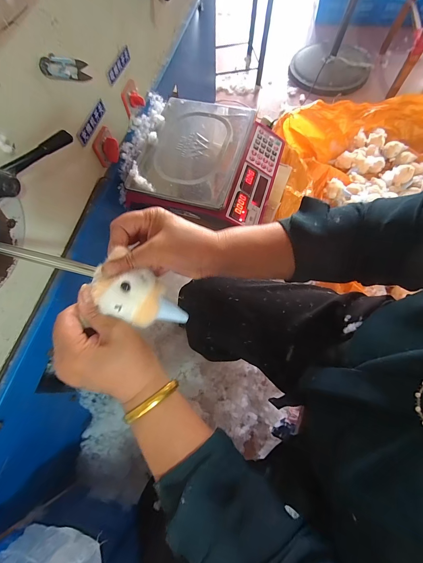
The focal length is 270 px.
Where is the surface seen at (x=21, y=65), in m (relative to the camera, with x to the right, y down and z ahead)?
(-0.250, -0.284, 0.340)

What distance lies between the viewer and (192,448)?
249mm

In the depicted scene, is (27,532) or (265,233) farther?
(27,532)

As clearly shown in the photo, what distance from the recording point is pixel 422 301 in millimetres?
216

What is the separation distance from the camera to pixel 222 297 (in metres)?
0.454

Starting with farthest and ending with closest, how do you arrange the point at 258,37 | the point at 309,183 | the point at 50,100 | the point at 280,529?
the point at 258,37
the point at 309,183
the point at 50,100
the point at 280,529

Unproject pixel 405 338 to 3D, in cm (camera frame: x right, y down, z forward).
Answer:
(15.0, 4.4, 21.7)

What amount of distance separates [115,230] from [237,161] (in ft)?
1.421

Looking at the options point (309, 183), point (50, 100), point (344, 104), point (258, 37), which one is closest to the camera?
point (50, 100)

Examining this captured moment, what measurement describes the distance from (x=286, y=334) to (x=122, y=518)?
65.5 centimetres

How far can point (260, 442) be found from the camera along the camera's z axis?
0.880m

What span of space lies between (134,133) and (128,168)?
0.089m

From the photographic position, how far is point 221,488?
237 mm

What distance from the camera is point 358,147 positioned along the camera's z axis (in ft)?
4.084

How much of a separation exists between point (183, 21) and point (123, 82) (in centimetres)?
36.8

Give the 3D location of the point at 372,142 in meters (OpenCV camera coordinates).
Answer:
(0.728, -0.631, 1.234)

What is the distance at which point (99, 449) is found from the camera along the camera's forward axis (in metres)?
0.675

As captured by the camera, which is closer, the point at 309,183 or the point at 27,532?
the point at 27,532

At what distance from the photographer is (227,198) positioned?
56.9 cm

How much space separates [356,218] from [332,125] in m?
1.163

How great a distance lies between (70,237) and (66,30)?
1.068 ft

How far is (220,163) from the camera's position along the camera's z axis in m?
0.586

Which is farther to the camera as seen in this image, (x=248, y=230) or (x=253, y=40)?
(x=253, y=40)
